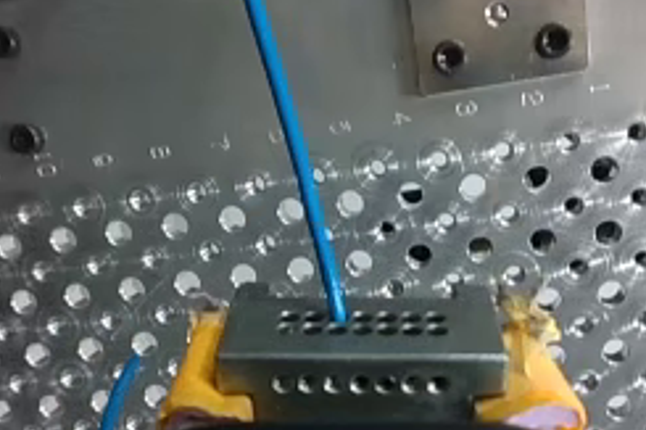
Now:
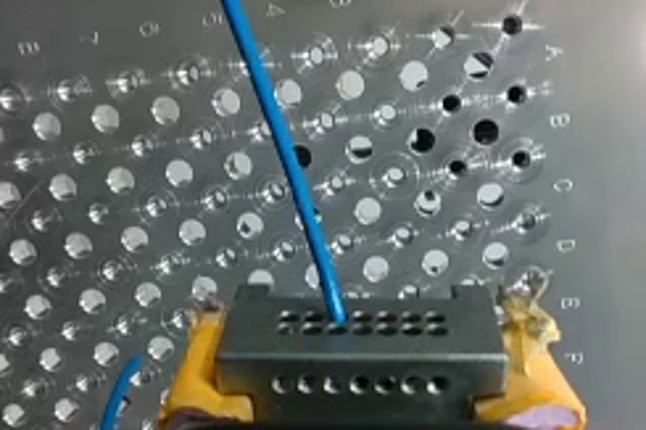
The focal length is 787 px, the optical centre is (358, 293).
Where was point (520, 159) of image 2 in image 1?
[643, 259]
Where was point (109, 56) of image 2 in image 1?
[234, 159]
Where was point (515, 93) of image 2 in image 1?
[639, 195]
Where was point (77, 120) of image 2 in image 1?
[204, 220]
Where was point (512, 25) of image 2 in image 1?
[638, 131]
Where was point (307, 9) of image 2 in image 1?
[433, 117]
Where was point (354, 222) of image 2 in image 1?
hidden
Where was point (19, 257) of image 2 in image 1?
[140, 349]
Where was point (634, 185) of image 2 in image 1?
out of view
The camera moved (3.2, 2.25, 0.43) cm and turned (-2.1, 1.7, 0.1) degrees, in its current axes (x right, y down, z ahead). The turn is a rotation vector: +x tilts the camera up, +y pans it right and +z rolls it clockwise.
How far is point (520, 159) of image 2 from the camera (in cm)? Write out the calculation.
In image 1: (643, 259)
Lens distortion: small
Corrected for the turn = (643, 259) rotated by (2.1, -1.7, -0.1) degrees = (617, 230)
Disparity in x = 617 - 520 = 97 px
Pixels from centre = 617 - 358 = 259 px
Depth = (focal length * move right - pixels from centre * move ahead) / disparity = (787 * 3.2 - 259 * 0.43) / 97 = (2518.4 - 111.37) / 97 = 2407.03 / 97 = 24.8 cm
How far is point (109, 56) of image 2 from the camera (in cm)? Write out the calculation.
In image 1: (234, 159)
Lens distortion: small
Corrected for the turn = (234, 159) rotated by (2.1, -1.7, -0.1) degrees = (209, 129)
Disparity in x = 209 - 109 = 100 px
Pixels from centre = 209 - 358 = -149 px
Depth = (focal length * move right - pixels from centre * move ahead) / disparity = (787 * 3.2 - (-149) * 0.43) / 100 = (2518.4 - (-64.07)) / 100 = 2582.47 / 100 = 25.8 cm
